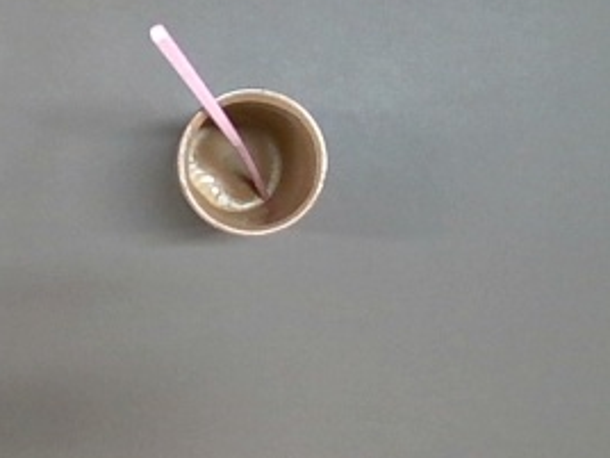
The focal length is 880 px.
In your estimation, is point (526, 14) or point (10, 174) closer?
point (10, 174)

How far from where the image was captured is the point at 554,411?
2.157 feet

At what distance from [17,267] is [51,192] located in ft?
0.19

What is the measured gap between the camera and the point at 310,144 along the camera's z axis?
1.772ft

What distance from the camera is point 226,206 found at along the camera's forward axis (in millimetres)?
593

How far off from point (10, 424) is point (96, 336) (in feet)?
0.29

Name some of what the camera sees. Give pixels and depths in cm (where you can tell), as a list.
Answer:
- light pink chopstick [194,87]
- orange-brown cup [278,187]: 58.3 cm

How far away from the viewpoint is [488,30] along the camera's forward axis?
0.63 m

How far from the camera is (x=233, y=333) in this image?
2.026ft

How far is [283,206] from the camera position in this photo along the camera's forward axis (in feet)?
1.85

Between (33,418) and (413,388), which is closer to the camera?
(33,418)

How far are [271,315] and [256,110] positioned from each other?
0.15 meters

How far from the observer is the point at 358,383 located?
63.4 centimetres

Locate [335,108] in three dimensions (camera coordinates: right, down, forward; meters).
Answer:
(0.019, -0.082, 0.616)

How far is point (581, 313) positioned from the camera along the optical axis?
0.65 m

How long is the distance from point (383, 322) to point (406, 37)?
19.5cm

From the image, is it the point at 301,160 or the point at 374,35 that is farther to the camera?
the point at 374,35

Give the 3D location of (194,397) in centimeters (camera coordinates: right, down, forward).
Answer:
(-7.8, 11.9, 61.7)
